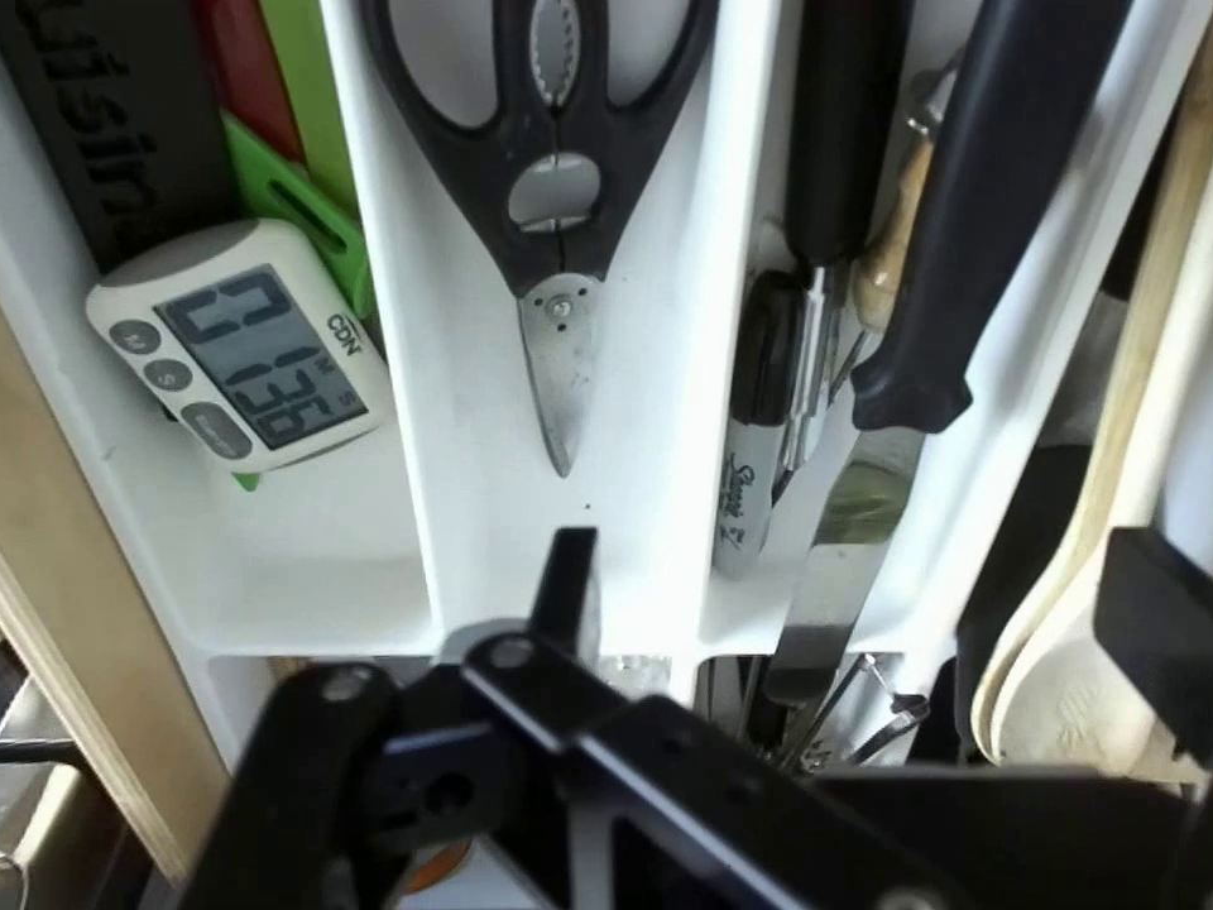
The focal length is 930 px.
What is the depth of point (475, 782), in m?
0.115
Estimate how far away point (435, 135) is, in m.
0.220
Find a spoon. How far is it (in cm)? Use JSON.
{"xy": [1173, 379], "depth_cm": 25.6}
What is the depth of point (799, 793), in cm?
8.4
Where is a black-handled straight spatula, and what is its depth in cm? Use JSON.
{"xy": [928, 355], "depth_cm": 24.2}
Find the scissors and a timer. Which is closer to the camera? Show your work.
Scissors: pixel (484, 178), depth ~ 23.3 cm
Timer: pixel (239, 343), depth ~ 26.7 cm
Depths: 23.3 < 26.7
Closer: scissors
